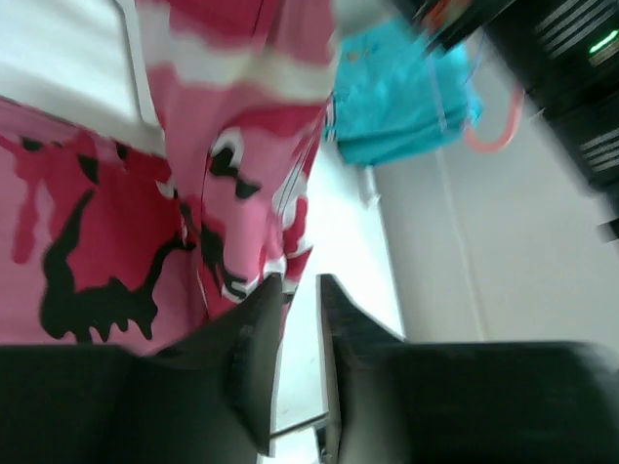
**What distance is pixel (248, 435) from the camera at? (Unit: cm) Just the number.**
7.1

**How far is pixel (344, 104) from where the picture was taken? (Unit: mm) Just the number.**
697

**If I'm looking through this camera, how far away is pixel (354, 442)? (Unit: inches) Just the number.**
1.8

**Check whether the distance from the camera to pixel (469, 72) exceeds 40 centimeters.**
yes

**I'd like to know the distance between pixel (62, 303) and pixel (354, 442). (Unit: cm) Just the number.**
34.0

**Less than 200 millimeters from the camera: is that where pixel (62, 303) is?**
no

